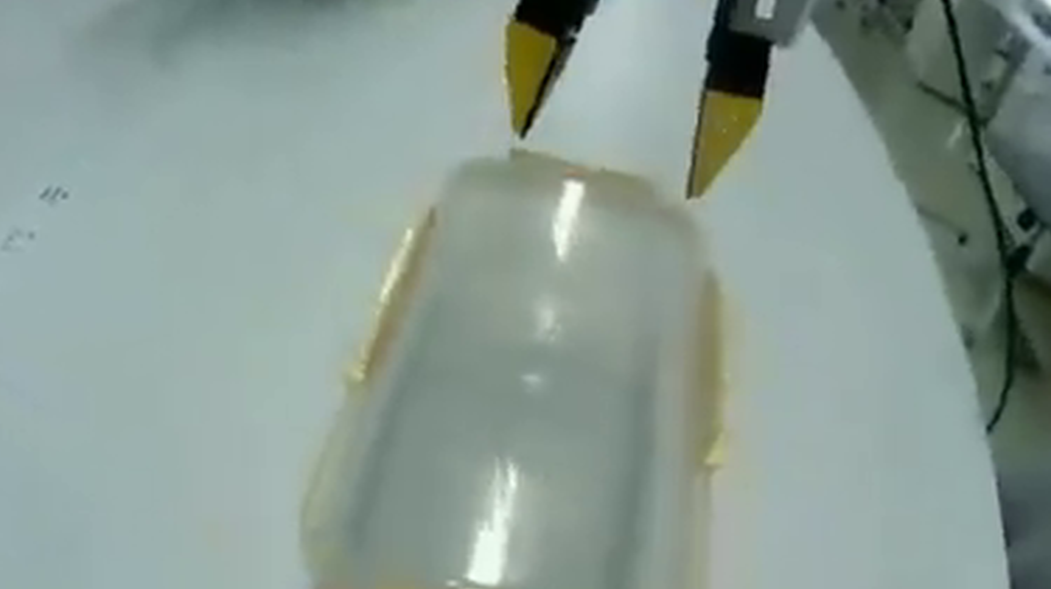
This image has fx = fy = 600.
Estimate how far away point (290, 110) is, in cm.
36.0
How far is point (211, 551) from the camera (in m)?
0.196
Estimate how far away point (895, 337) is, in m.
0.297
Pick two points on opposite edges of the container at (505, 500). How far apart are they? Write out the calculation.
Real size: about 16.0 cm
Edge pixels: (362, 353), (708, 483)
Size in the image = sqrt((708 - 362)^2 + (483 - 353)^2) = 370 px
